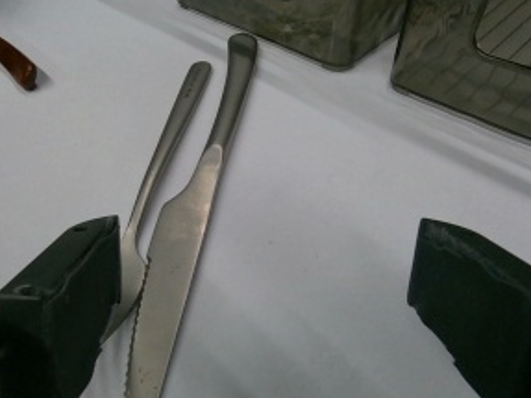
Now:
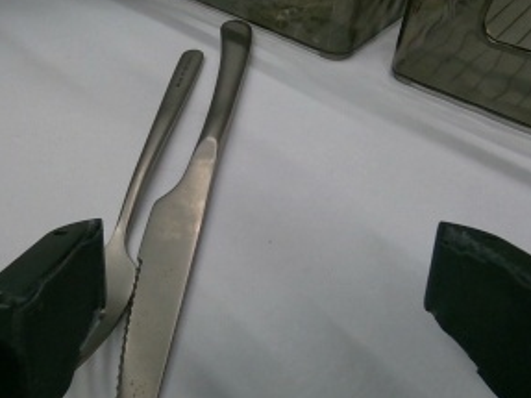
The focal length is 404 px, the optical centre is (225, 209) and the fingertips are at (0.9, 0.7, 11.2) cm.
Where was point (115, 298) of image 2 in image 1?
[128, 293]
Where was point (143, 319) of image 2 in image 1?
[151, 312]
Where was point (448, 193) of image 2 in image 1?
[441, 198]
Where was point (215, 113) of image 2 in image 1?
[221, 122]
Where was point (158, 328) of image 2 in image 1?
[164, 320]
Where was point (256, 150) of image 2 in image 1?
[259, 157]
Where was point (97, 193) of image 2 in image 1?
[109, 196]
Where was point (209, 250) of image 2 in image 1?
[214, 250]
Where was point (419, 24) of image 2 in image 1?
[415, 39]
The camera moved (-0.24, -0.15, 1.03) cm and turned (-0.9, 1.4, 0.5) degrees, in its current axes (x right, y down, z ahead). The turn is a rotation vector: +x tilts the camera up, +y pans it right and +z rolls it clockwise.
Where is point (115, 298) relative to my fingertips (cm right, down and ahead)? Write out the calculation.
Same point in image 1: (128, 293)
Lens distortion: small
Without the rotation = (128, 293) rotated by (0.9, -1.4, -0.5) degrees = (119, 288)
Disparity in y = 288 - 298 = -10 px
Pixels from centre = 288 - 209 = 79 px
Depth = (focal length * move down - pixels from centre * move ahead) / disparity = (404 * (-0.15) - 79 * 1.03) / (-10) = (-60.6 - 81.37) / (-10) = -141.97 / (-10) = 14.2 cm
Right of the camera = (x - centre x) * depth / focal length = (115 - 225) * 14.2 / 404 = -3.9 cm
Down from the camera = (y - centre y) * depth / focal length = (298 - 209) * 14.2 / 404 = 3.1 cm
From the fingertips = (right, down, depth) - fingertips = (-3.9, 3.1, 14.2) - (0.9, 0.7, 11.2) = (-4.8, 2.4, 3.0) cm
Between the fingers? no
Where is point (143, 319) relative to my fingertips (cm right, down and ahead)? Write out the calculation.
Same point in image 1: (151, 312)
Lens distortion: small
Without the rotation = (151, 312) rotated by (0.9, -1.4, -0.5) degrees = (142, 306)
Disparity in y = 306 - 319 = -13 px
Pixels from centre = 306 - 209 = 97 px
Depth = (focal length * move down - pixels from centre * move ahead) / disparity = (404 * (-0.15) - 97 * 1.03) / (-13) = (-60.6 - 99.91) / (-13) = -160.51 / (-13) = 12.3 cm
Right of the camera = (x - centre x) * depth / focal length = (143 - 225) * 12.3 / 404 = -2.5 cm
Down from the camera = (y - centre y) * depth / focal length = (319 - 209) * 12.3 / 404 = 3.3 cm
From the fingertips = (right, down, depth) - fingertips = (-2.5, 3.3, 12.3) - (0.9, 0.7, 11.2) = (-3.4, 2.6, 1.1) cm
Between the fingers? no
